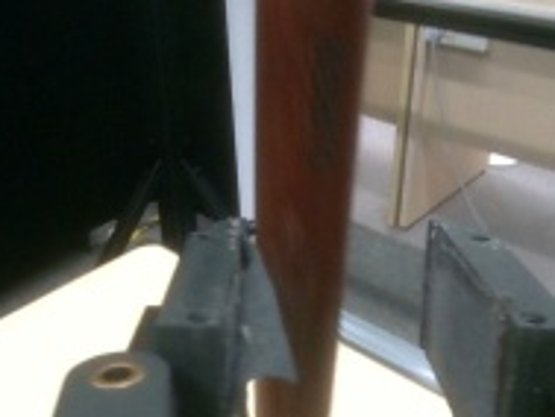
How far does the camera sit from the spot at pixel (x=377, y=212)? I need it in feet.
7.5 feet
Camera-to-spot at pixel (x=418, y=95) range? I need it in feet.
6.3 feet
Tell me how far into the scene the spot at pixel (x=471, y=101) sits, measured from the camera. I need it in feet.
6.0 feet
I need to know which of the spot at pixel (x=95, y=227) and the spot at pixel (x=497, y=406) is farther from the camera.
The spot at pixel (x=95, y=227)
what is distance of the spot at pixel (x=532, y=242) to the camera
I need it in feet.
6.9 feet
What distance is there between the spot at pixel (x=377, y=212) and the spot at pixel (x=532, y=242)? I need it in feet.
1.7 feet
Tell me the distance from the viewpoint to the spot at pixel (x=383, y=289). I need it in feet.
6.3 feet
